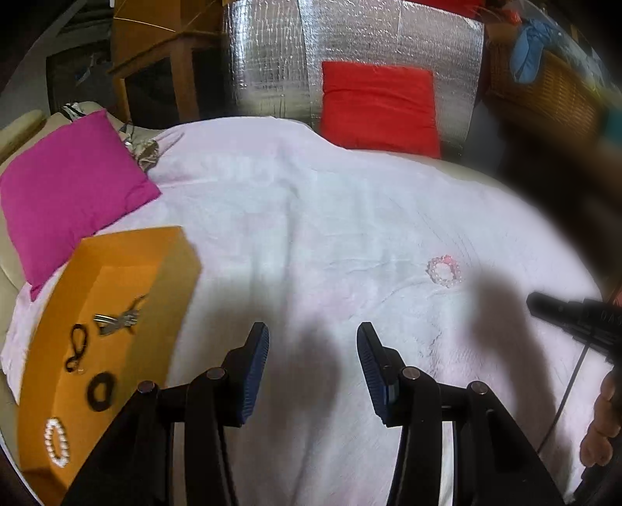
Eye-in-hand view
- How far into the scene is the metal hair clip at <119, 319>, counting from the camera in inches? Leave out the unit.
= 7.7
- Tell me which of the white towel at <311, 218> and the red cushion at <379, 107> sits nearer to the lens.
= white towel
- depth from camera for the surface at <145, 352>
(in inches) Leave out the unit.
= 5.8
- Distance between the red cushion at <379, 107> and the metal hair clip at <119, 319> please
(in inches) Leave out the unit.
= 32.5
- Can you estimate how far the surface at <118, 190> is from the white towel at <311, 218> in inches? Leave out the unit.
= 16.2
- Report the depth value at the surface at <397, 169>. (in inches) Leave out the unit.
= 17.9
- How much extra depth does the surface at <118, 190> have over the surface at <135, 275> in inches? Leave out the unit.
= 4.1
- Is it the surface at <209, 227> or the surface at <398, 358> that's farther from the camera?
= surface at <209, 227>
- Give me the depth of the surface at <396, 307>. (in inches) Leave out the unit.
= 8.6
